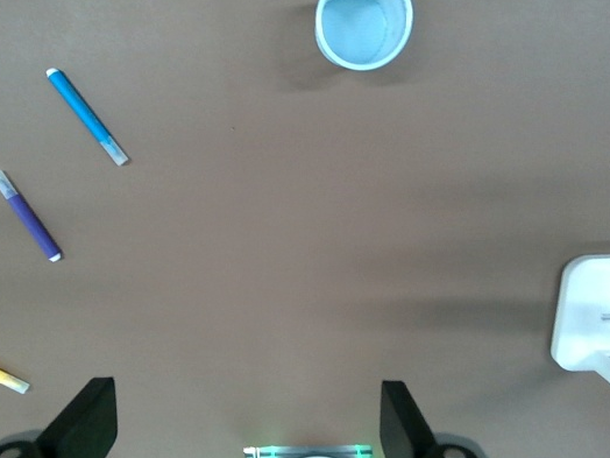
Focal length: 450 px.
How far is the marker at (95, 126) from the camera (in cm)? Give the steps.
Real size ~ 13.3 cm
Edges: (50, 69), (124, 163)
Size in pixels = sqrt((124 - 50)**2 + (163 - 69)**2) = 120 px
Depth = focal length * real size / size in pixels = 450 * 13.3 / 120 = 49.9 cm
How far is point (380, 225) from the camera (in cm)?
57.7
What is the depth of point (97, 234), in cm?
58.8
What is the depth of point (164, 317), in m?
0.624
